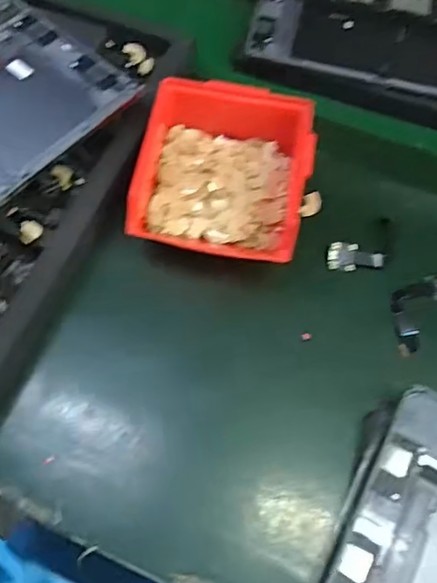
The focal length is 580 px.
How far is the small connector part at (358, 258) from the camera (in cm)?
45.2
